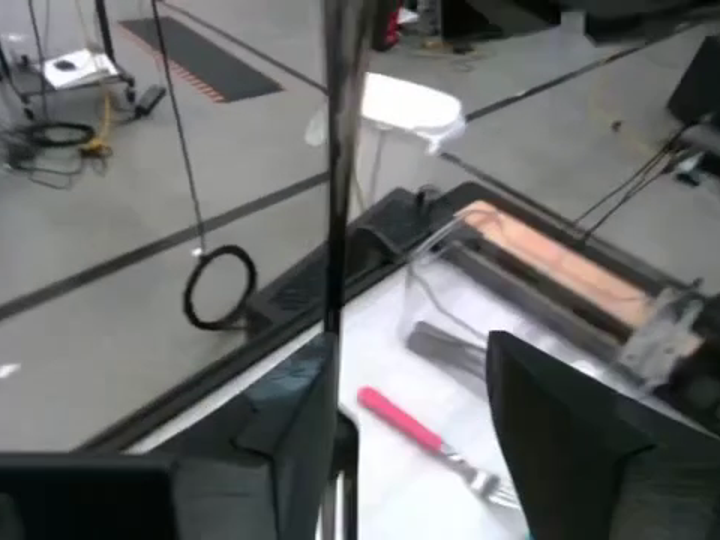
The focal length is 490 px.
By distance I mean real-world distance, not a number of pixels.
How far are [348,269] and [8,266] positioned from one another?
157.3cm

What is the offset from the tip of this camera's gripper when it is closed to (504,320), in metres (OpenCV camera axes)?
(0.172, 0.043, 0.501)

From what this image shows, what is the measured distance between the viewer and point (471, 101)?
338.5 centimetres

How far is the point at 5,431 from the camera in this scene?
1.26 metres

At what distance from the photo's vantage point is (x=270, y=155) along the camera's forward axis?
2507mm

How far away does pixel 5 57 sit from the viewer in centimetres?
247.1

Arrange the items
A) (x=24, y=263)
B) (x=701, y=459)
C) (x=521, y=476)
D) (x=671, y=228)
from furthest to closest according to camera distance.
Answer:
(x=671, y=228) > (x=24, y=263) > (x=521, y=476) > (x=701, y=459)

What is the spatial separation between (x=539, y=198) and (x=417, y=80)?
1.48 metres

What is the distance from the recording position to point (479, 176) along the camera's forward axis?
105.12 inches

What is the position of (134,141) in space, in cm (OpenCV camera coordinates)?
(-112.1, -63.7, 241.0)

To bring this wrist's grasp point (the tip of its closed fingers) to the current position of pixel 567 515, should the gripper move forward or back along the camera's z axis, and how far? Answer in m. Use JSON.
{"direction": "back", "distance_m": 0.040}

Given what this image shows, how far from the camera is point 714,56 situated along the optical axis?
315.2cm

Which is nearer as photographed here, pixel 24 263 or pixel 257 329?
pixel 257 329

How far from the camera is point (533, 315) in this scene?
62.4 centimetres

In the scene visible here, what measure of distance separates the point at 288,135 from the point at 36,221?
1.30 m

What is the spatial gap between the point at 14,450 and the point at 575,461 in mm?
1545

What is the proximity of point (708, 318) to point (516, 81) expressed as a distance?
148.52 inches

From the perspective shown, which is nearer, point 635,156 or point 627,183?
point 627,183

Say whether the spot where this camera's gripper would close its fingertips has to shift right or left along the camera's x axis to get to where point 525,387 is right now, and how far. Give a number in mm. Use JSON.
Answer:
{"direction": "right", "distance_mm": 18}

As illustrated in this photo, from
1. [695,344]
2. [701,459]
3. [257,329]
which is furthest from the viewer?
[257,329]

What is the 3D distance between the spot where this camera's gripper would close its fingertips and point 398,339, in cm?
45.9

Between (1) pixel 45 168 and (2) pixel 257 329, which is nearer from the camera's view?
(2) pixel 257 329

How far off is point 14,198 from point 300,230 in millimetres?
1165

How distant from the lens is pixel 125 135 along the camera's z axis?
244.4 centimetres

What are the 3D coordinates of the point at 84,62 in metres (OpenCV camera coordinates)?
(-1.457, -1.100, 2.563)

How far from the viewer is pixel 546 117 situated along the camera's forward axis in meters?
3.38

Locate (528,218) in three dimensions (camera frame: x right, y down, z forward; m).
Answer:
(0.806, -0.247, 2.320)
